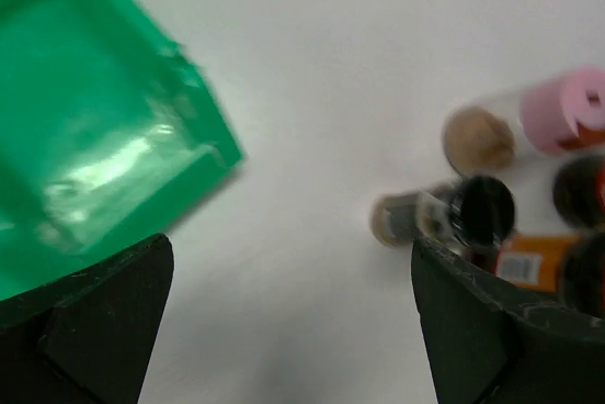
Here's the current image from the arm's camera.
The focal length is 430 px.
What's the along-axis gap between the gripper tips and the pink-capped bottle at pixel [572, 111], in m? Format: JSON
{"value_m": 0.108}
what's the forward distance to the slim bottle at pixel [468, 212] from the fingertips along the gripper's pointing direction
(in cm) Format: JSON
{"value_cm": 5.1}
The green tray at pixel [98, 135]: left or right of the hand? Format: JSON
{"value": "left"}
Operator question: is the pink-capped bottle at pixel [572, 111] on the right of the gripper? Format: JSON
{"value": true}
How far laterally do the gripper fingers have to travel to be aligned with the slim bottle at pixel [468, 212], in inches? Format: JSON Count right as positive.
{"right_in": 3.5}
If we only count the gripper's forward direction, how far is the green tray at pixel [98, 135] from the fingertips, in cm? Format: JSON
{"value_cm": 11.9}
